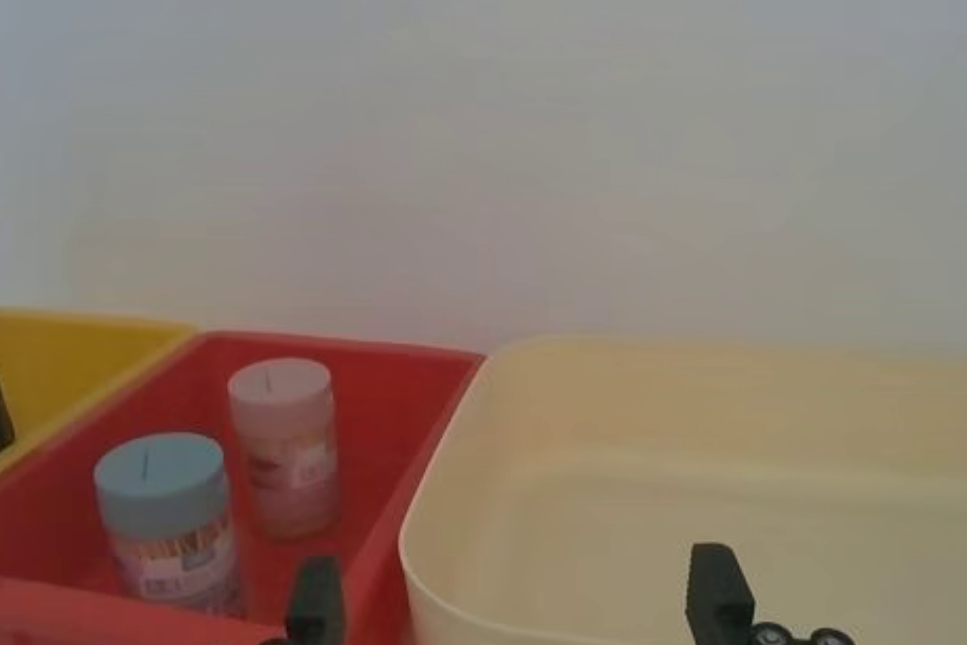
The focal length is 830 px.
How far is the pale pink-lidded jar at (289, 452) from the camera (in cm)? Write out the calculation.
Real span ≈ 8.4 cm
Endpoints: (275, 359), (302, 534)
Apparent span = √((302 − 275)² + (534 − 359)²) = 177 px
Depth = focal length × real span / apparent span = 830 × 8.4 / 177 = 39.4 cm
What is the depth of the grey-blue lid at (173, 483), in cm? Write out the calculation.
Real span ≈ 4.5 cm
Endpoints: (98, 497), (225, 474)
Apparent span = √((225 − 98)² + (497 − 474)²) = 129 px
Depth = focal length × real span / apparent span = 830 × 4.5 / 129 = 29.0 cm
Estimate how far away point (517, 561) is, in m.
0.402
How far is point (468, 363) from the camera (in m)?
0.438
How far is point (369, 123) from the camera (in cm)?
47.4
